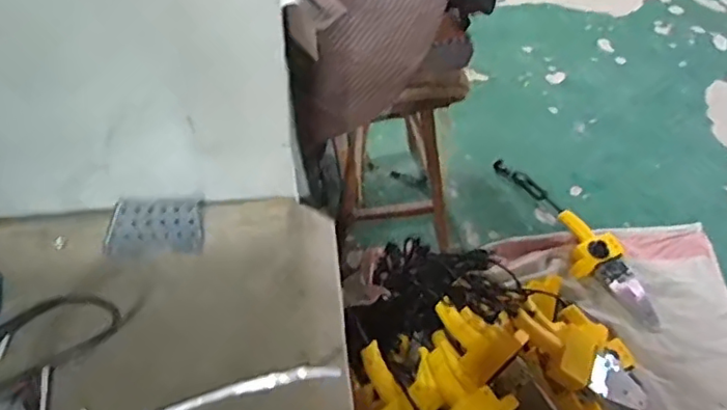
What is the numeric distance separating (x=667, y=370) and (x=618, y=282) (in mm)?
229

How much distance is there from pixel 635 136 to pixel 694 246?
1.330ft

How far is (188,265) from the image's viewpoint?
0.465 meters

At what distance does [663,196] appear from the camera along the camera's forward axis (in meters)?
1.782

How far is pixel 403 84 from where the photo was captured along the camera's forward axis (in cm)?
107.7

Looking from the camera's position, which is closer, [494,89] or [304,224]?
[304,224]

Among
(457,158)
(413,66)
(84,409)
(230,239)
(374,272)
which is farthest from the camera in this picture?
(457,158)

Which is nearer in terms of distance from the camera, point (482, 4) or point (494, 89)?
point (482, 4)

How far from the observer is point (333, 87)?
1.012 meters

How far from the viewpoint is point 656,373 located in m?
1.425

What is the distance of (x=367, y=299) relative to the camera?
1.230 metres

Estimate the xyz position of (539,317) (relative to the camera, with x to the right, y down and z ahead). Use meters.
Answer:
(0.353, 0.225, 1.221)

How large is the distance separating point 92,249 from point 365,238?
3.446 feet

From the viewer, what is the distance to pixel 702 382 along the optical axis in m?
1.441

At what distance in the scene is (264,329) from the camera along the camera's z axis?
0.430m

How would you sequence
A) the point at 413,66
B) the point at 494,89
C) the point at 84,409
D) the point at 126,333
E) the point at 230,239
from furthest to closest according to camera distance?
the point at 494,89
the point at 413,66
the point at 230,239
the point at 126,333
the point at 84,409

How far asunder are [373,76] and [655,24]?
1.805 meters

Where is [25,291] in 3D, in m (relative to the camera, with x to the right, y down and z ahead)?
(-0.245, 0.062, 0.449)

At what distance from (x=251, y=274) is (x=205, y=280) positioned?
0.110ft

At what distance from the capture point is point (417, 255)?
4.777ft

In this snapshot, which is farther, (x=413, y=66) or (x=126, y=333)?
(x=413, y=66)

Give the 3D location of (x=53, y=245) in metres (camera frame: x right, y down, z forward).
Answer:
(-0.239, 0.031, 0.477)

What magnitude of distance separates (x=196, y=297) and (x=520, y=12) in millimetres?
2124
